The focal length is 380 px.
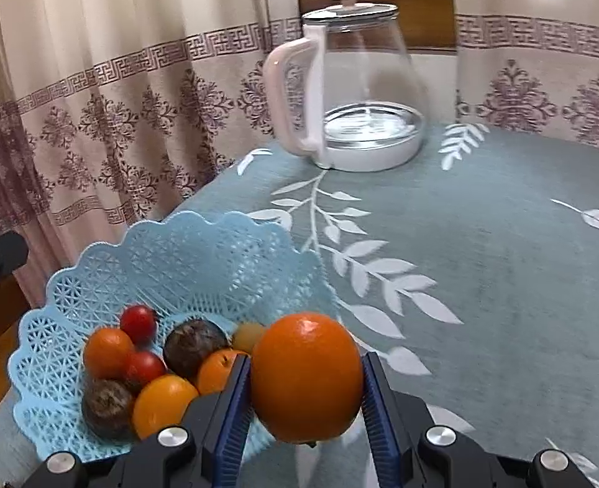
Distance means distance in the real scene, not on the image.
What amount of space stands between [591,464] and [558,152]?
40.5 centimetres

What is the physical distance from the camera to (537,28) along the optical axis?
1.360 feet

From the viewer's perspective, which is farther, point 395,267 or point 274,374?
point 395,267

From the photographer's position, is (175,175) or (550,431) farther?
(175,175)

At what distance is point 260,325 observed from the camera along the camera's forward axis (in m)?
0.242

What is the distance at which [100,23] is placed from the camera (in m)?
0.619

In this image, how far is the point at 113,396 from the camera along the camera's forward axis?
19.6 centimetres

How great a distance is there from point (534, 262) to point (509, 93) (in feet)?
1.137

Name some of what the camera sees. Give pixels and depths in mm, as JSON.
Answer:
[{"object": "orange", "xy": [306, 377], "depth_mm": 98}]

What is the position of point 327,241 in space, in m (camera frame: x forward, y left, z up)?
(0.335, -0.025, 0.002)

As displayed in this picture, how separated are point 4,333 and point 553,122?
2135mm

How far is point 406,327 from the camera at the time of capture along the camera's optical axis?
248 mm

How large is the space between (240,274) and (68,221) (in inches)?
43.50

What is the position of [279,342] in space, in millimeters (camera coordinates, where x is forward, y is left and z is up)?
(106, 6, -28)

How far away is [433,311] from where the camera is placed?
0.255m

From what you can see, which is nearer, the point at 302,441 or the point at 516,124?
the point at 302,441

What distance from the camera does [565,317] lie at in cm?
22.3

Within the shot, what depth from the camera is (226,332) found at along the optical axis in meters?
0.266
